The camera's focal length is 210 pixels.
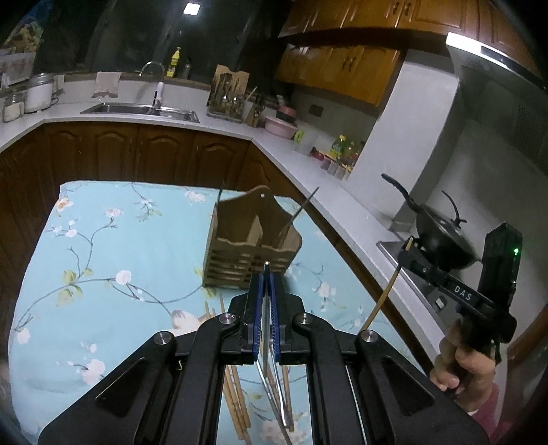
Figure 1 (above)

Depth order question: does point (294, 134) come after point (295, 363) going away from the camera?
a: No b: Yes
b: Yes
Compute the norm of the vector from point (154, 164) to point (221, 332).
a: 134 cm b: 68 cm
a: 134 cm
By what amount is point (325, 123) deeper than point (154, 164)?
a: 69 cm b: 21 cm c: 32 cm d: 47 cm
c: 32 cm
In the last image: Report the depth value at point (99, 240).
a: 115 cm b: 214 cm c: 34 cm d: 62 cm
c: 34 cm
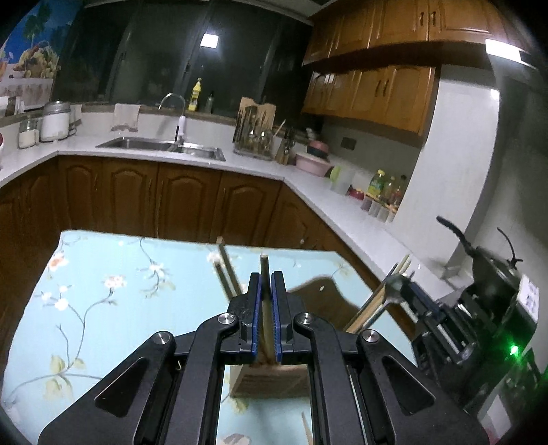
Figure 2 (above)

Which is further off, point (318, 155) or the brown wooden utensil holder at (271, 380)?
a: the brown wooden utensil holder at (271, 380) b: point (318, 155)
b: point (318, 155)
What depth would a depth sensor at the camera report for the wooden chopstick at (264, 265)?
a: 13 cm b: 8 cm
a: 13 cm
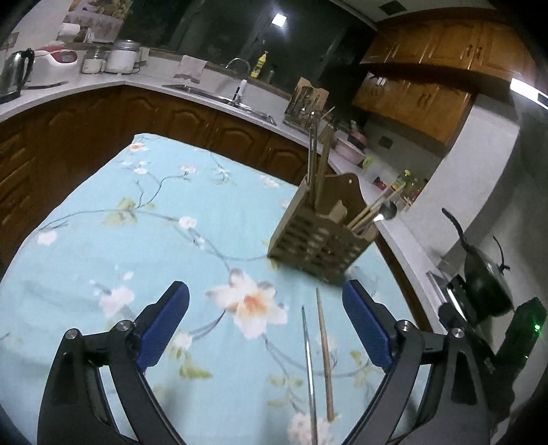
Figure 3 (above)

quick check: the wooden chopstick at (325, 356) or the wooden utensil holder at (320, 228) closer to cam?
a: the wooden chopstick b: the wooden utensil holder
a: the wooden chopstick
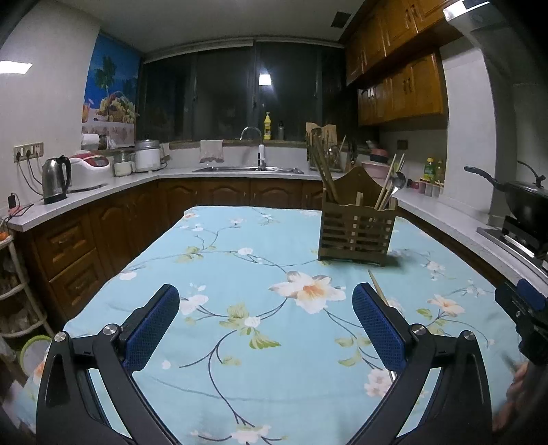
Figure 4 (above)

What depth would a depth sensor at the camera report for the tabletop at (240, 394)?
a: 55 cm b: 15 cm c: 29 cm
b: 15 cm
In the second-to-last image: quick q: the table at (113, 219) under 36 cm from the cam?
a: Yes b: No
a: Yes
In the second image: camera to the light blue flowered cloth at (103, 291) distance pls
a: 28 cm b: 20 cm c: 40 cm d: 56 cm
a: 28 cm
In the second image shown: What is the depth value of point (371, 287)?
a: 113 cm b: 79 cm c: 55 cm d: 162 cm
c: 55 cm
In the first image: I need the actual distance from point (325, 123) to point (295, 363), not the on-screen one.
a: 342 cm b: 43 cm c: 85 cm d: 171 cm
d: 171 cm
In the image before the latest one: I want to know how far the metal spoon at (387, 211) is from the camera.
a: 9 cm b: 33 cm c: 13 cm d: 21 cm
b: 33 cm
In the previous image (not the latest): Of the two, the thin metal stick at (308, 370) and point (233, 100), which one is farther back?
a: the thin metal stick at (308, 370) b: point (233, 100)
b: point (233, 100)
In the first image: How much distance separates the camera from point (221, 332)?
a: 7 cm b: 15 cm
a: 7 cm
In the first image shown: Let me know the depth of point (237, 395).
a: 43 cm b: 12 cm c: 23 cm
c: 23 cm
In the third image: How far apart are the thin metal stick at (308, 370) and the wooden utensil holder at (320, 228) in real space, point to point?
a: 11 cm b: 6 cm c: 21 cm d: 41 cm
c: 21 cm
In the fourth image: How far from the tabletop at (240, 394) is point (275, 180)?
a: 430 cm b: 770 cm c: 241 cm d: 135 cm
d: 135 cm
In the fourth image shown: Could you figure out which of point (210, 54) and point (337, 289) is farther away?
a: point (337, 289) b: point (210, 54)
b: point (210, 54)
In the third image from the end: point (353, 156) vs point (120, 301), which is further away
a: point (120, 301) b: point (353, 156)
b: point (353, 156)
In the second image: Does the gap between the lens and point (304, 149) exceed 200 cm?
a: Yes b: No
b: No
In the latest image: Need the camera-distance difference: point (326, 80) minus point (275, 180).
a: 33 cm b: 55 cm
a: 33 cm
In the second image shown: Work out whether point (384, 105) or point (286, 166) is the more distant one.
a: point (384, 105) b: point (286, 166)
b: point (286, 166)
